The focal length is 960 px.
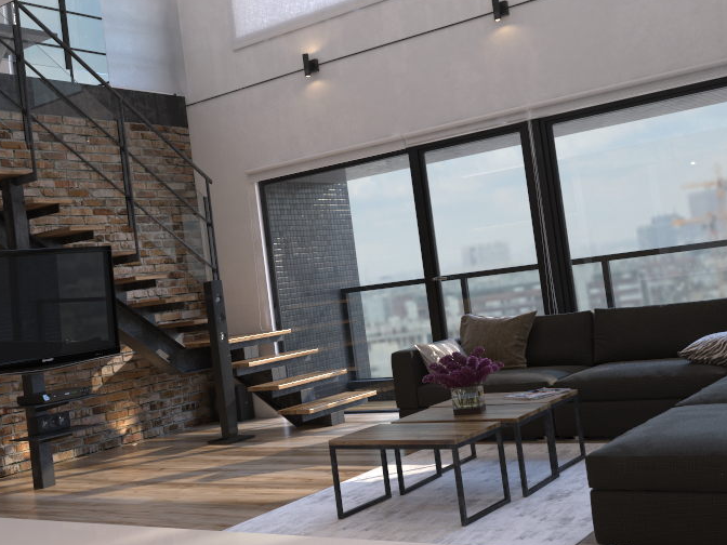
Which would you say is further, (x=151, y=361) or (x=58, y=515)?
(x=151, y=361)

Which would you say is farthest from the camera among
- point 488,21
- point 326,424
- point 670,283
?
point 326,424

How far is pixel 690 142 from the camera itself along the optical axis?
20.7ft

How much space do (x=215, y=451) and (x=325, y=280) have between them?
1869 millimetres

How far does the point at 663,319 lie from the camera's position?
5.88 m

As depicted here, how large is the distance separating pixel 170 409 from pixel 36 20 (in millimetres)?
3470

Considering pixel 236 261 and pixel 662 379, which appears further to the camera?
pixel 236 261

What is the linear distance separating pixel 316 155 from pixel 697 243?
307cm

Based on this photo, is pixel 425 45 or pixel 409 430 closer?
pixel 409 430

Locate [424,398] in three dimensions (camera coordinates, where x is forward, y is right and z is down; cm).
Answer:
(601, 38, 78)

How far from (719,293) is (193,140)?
15.5ft

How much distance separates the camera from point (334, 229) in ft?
26.0

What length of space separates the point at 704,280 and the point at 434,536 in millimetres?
3318

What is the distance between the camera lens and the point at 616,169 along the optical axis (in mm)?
6590

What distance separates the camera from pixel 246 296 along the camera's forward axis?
840cm

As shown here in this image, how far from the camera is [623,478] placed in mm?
3268

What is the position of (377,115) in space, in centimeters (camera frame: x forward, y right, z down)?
(754, 11, -124)

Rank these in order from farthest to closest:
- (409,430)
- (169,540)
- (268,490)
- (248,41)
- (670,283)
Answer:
(248,41)
(670,283)
(268,490)
(409,430)
(169,540)

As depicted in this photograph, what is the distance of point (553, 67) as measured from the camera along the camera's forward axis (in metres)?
6.70

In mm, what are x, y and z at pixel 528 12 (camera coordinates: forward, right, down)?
(6783, 1167, -1843)

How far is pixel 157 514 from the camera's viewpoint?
488 cm

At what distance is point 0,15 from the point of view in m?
5.98

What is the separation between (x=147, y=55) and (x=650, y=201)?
4439mm
